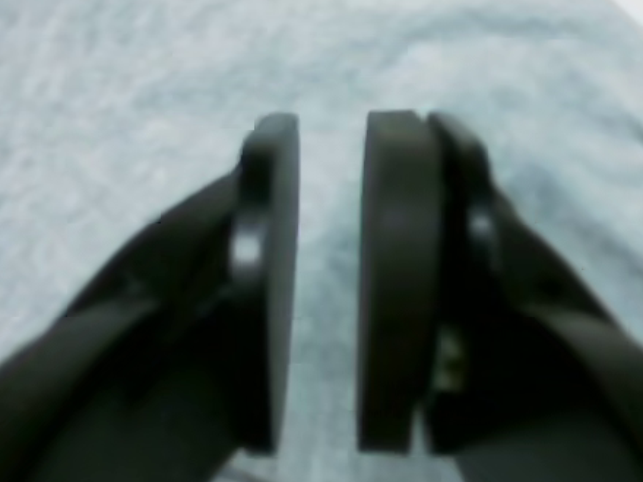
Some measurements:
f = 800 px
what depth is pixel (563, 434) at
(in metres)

Close to 0.076 metres.

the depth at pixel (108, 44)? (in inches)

Pixel (108, 44) sits about 9.9 inches away.

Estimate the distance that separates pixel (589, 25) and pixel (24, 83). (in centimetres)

My estimate is 23.7 centimetres.

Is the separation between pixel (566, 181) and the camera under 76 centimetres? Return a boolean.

True

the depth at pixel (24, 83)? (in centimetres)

Its depth is about 24.0 centimetres.

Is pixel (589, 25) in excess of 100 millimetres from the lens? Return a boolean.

True

